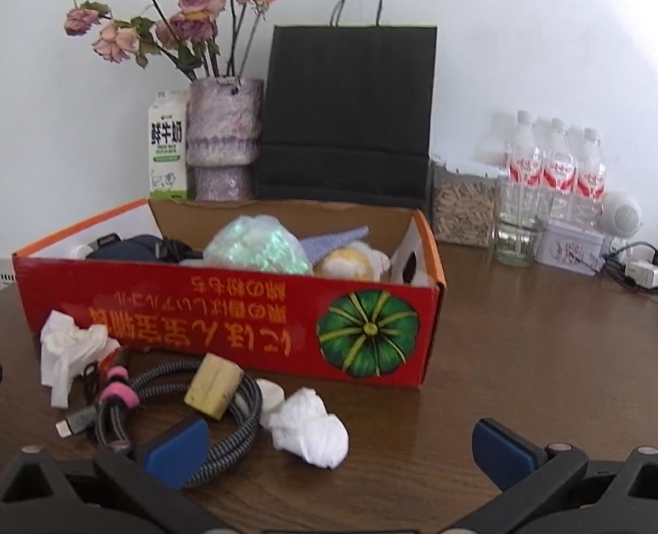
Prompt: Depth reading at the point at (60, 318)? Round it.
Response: 0.26 meters.

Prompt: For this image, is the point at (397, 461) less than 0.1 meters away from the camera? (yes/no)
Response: No.

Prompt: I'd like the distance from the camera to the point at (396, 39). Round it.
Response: 0.53 meters.

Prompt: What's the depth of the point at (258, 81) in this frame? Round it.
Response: 0.61 meters.

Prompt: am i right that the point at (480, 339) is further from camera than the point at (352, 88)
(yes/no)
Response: No.

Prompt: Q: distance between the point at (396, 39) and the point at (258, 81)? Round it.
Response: 0.23 meters.

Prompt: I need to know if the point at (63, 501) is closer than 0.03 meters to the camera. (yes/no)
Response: No.

